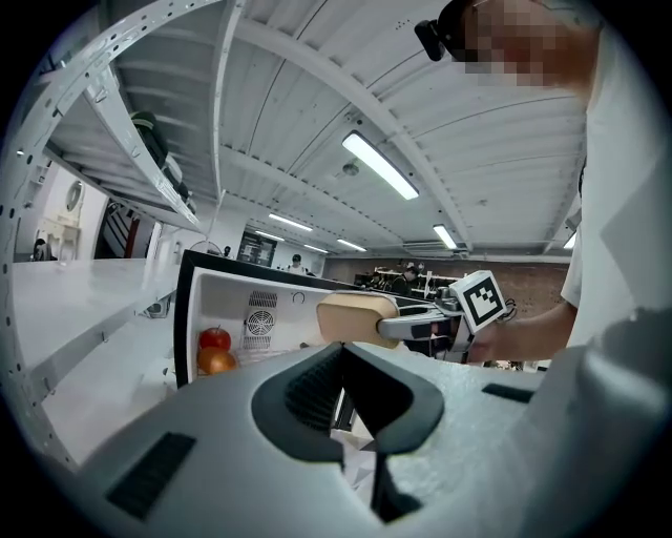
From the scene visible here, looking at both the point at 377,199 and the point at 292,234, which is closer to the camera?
the point at 377,199

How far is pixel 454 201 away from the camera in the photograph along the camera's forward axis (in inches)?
84.70

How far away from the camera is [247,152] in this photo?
2.038 m

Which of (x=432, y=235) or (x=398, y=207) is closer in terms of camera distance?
(x=398, y=207)

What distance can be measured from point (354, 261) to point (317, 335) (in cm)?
463.3

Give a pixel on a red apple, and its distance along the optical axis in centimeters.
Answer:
(214,339), 30.8 centimeters

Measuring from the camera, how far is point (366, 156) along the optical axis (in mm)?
1404

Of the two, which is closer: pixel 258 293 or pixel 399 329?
pixel 399 329

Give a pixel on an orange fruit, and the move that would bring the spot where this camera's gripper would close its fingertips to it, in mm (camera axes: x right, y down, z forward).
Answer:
(214, 363), offset (-260, 147, 137)

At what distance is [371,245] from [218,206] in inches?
157.47

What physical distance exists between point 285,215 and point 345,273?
2.562 metres

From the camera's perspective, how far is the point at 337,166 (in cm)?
215.2

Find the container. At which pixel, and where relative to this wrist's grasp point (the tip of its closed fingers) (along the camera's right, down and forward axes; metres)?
(357,318), offset (0.026, 0.036, 0.147)

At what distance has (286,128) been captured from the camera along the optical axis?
5.076 feet

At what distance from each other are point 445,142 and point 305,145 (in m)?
1.726

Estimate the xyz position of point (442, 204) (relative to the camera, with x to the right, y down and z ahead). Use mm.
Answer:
(1566, -918, 2019)

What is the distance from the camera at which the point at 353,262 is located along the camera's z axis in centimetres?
516.2

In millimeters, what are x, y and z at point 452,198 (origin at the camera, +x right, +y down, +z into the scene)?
(1840, -1091, 2105)

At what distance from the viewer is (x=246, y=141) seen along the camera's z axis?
1.778 m

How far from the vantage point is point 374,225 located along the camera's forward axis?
3879 mm
